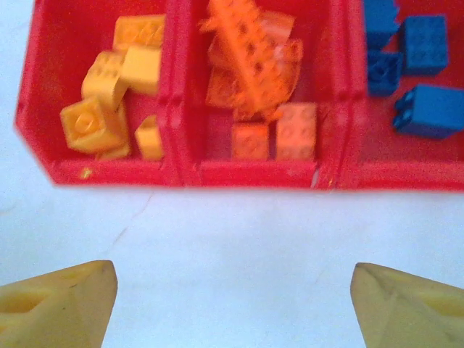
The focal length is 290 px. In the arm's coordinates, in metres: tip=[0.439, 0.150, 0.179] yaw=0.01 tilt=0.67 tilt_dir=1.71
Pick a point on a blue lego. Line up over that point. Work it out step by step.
Blue lego: pixel (423, 32)
Going straight down, the gripper lands at: (252, 247)
Offset right in the image ≈ 0.149 m
Offset up in the image ≈ 0.181 m
Image right, in the arm's axes = (cos(yaw), sin(yaw)) = (cos(0.01), sin(0.01)) = (1.000, 0.010)
Image up, in the arm's axes = (-sin(yaw), cos(yaw)) = (-0.010, 1.000)
Move = offset right * image right + offset up * image up = 0.149 * (1.000, 0.010) + 0.181 * (-0.010, 1.000) = (0.147, 0.182) m
Goal = tip + move = (0.439, 0.150) + (0.147, 0.182) = (0.586, 0.332) m
Distance to move = sqrt(0.147^2 + 0.182^2) = 0.234 m
Lined up to begin with (within 0.02 m)? 0.234 >= 0.02, so no
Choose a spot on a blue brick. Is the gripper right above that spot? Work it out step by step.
Blue brick: pixel (384, 65)
Going straight down, the gripper lands at: (252, 247)
Offset right in the image ≈ 0.117 m
Offset up in the image ≈ 0.154 m
Image right, in the arm's axes = (cos(yaw), sin(yaw)) = (cos(0.01), sin(0.01)) = (1.000, 0.010)
Image up, in the arm's axes = (-sin(yaw), cos(yaw)) = (-0.010, 1.000)
Move = offset right * image right + offset up * image up = 0.117 * (1.000, 0.010) + 0.154 * (-0.010, 1.000) = (0.115, 0.155) m
Goal = tip + move = (0.439, 0.150) + (0.115, 0.155) = (0.554, 0.305) m
Distance to move = sqrt(0.115^2 + 0.155^2) = 0.193 m
Lined up (within 0.02 m)? 0.193 >= 0.02, so no
